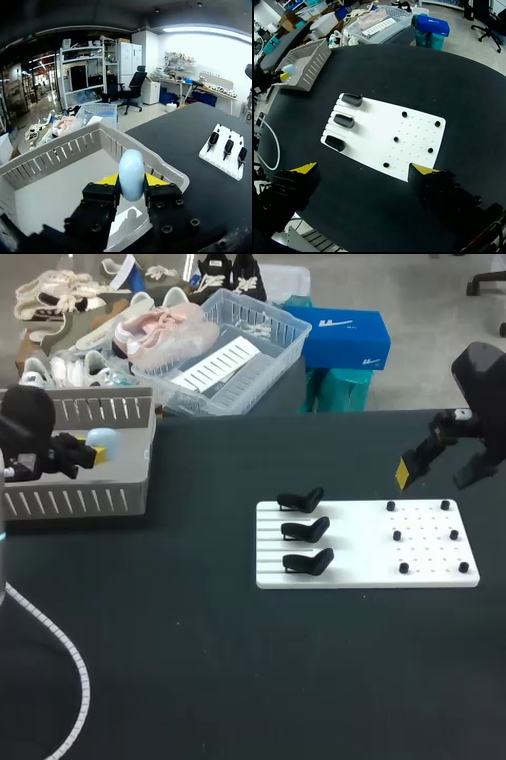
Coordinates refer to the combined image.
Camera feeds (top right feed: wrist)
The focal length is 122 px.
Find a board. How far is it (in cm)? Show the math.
Location: (373, 132)
Endpoints: (373, 168), (391, 104)
Span in the image = √((391 − 373)² + (168 − 104)²) = 66 px
True span ≈ 15.9 cm
Distance from the camera = focal length × true span ÷ span in the image = 122 × 15.9 ÷ 66 = 29.4 cm
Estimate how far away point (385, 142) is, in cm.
26.9
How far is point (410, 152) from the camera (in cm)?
24.2
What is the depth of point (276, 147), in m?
0.430
